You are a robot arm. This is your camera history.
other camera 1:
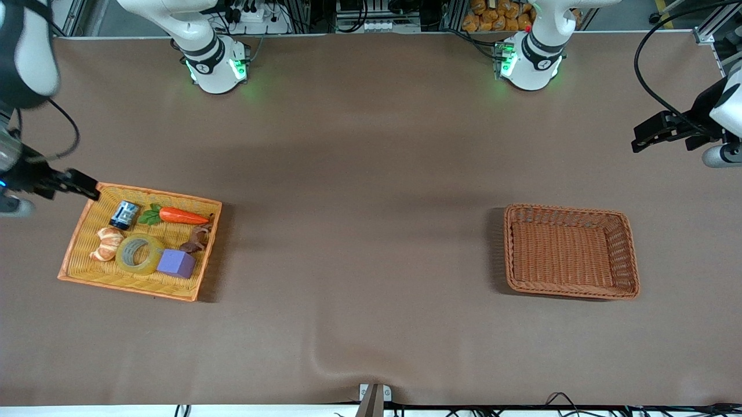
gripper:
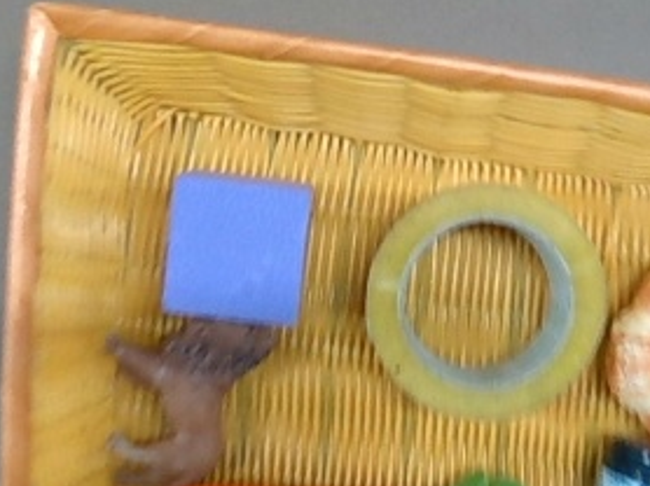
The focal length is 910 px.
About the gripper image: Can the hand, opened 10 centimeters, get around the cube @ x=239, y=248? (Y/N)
Y
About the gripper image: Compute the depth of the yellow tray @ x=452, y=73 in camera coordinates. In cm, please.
38.1 centimeters or so.
